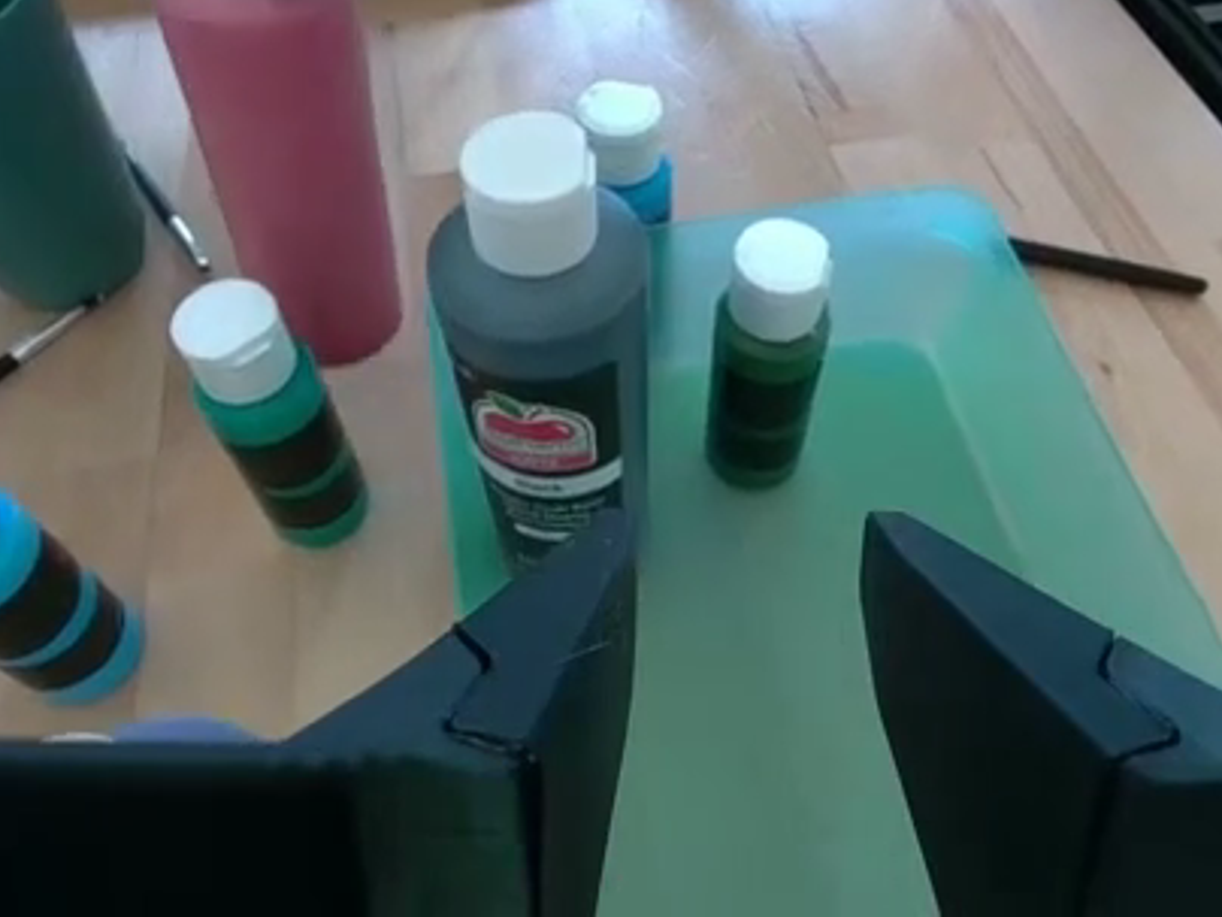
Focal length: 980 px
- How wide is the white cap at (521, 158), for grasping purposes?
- 1.0 inches
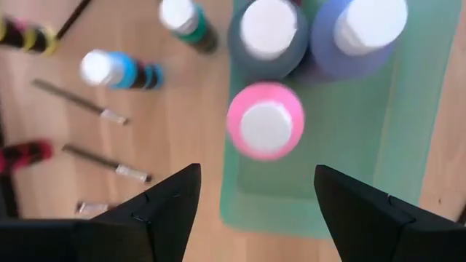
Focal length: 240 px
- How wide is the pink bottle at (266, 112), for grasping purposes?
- 1.9 inches
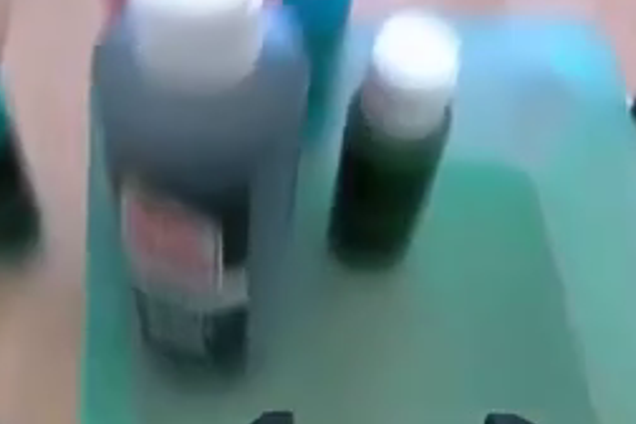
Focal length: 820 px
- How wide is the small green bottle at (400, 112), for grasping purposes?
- 1.3 inches
